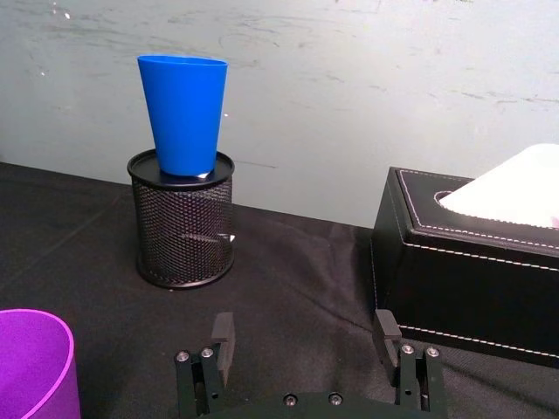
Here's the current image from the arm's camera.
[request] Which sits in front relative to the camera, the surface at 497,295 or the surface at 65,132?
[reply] surface at 497,295
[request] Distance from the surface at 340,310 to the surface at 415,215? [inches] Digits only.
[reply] 3.9
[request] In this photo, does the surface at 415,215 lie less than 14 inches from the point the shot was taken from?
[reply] yes
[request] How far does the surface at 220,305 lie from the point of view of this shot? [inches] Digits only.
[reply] 10.9
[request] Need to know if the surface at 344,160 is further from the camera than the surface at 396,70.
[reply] yes
